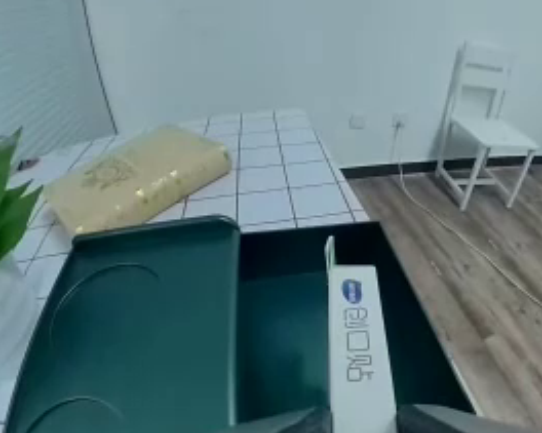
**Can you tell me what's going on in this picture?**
A gripper is holding a slim white box with a blue logo over an open dark green container on a table, with a thick gold-coloured book behind it and a white chair standing on a wood-look floor.

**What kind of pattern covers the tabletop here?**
A white grid with dark lines

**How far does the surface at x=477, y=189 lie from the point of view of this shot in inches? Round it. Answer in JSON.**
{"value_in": 72}

